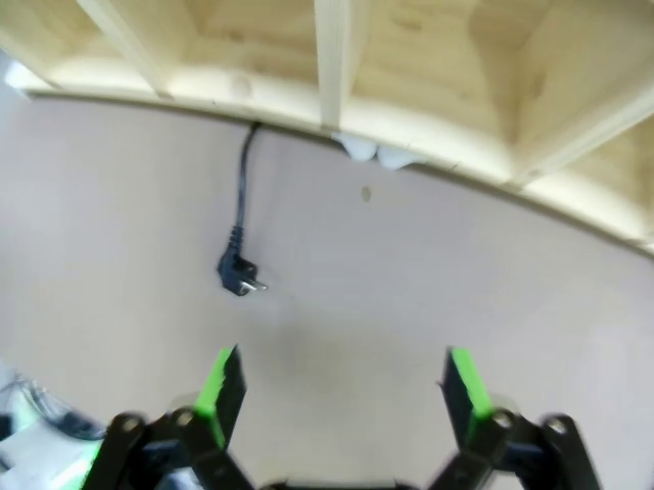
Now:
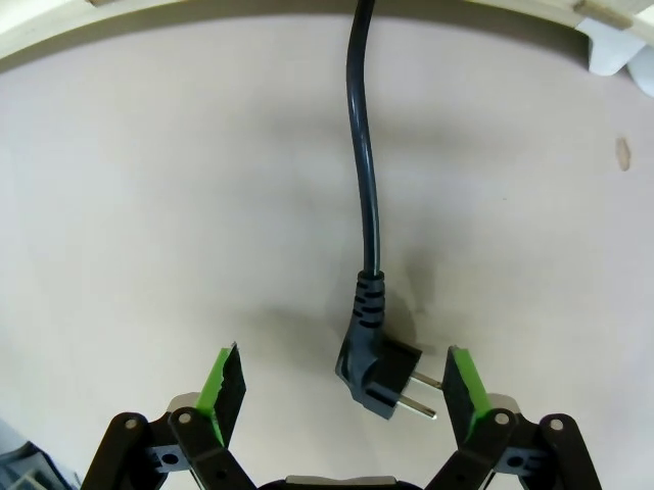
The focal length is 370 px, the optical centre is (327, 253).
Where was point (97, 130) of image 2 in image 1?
[131, 154]
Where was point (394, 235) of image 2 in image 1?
[252, 219]
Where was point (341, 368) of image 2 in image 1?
[219, 268]
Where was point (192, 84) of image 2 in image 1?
[183, 145]
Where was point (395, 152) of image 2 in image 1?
[258, 186]
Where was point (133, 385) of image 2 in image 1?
[105, 292]
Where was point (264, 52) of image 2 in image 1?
[216, 139]
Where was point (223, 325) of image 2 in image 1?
[169, 255]
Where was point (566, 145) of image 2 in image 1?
[334, 189]
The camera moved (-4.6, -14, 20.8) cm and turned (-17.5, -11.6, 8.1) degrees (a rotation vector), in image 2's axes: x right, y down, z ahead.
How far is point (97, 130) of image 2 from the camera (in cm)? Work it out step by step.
Same point in image 1: (131, 154)
Lens distortion: too large to triangulate
Depth ≈ 18.6 cm
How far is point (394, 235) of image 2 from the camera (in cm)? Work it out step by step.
Same point in image 1: (252, 219)
Lens distortion: small
With the camera's turn undone = (252, 219) rotated by (17.5, 11.6, -8.1) degrees = (313, 107)
Shift in y = 107 - 235 = -128 px
Pixels from centre = 107 - 253 = -146 px
Depth = (focal length × move down - pixels from centre × move ahead) / shift = (370 × (-14) - (-146) × 20.8) / (-128) = (-5180 - (-3036.8)) / (-128) = -2143.2 / (-128) = 16.7 cm
